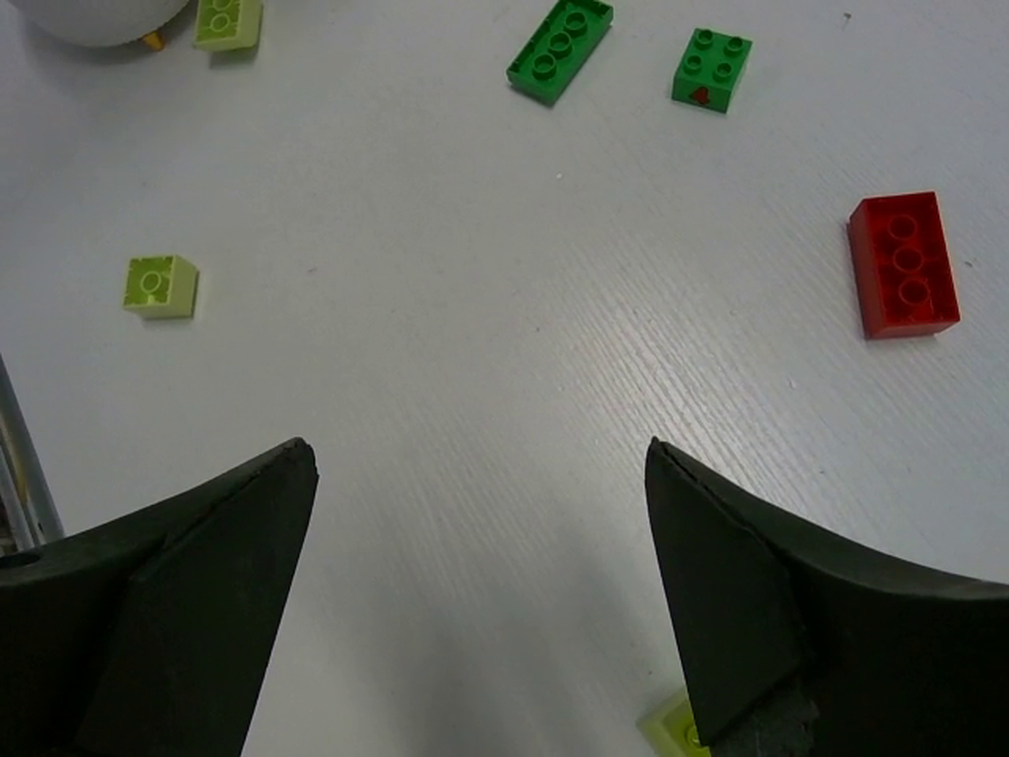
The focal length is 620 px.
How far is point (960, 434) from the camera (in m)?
0.281
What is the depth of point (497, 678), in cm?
29.5
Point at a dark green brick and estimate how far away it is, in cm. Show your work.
Pixel: (713, 63)
Edges: (681, 60), (738, 79)
Size in the image = sqrt((738 - 681)^2 + (79 - 60)^2) = 60 px
Actual size ≈ 3.1 cm
Depth = focal length * actual size / size in the image = 620 * 3.1 / 60 = 32.0 cm
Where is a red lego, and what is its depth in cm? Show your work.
Pixel: (894, 232)
Edges: (891, 198), (914, 335)
Size in the image = sqrt((914 - 891)^2 + (335 - 198)^2) = 139 px
Actual size ≈ 6.6 cm
Depth = focal length * actual size / size in the image = 620 * 6.6 / 139 = 29.4 cm
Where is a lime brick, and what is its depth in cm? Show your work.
Pixel: (160, 283)
Edges: (125, 287), (196, 287)
Size in the image = 196 - 125 = 71 px
Actual size ≈ 4.0 cm
Depth = focal length * actual size / size in the image = 620 * 4.0 / 71 = 34.9 cm
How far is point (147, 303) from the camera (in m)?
0.352
